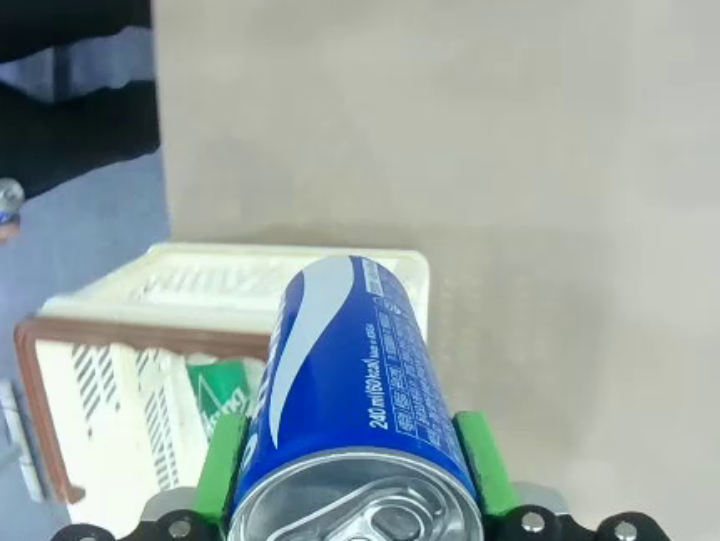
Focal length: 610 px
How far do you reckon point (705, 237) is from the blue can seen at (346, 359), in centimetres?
42.8
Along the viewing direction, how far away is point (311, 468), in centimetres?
10.5
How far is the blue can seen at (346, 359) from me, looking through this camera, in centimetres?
13.5
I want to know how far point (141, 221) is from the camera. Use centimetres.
150.5
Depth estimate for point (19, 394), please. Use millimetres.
1775
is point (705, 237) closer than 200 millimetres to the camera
no
